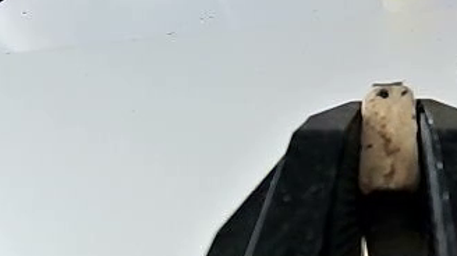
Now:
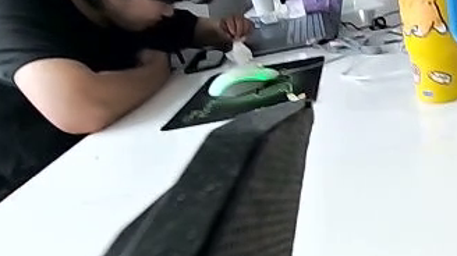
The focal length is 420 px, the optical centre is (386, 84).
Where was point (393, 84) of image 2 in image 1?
out of view
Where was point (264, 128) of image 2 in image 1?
on the gripper
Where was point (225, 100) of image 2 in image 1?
out of view
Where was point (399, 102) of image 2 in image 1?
out of view
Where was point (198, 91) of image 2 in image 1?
out of view
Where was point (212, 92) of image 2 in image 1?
out of view
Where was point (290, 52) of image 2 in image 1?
out of view
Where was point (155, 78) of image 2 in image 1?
out of view
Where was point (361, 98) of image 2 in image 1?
out of view
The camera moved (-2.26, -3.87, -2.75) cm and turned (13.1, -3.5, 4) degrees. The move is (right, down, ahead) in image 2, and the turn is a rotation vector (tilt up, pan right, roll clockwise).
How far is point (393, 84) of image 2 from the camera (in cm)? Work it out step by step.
Match in image 1: out of view, so can't triangulate
Estimated depth: about 68.2 cm
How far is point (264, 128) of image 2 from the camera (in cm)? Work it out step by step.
Match in image 1: it moves with the camera, so can't triangulate
Estimated depth: about 7.6 cm
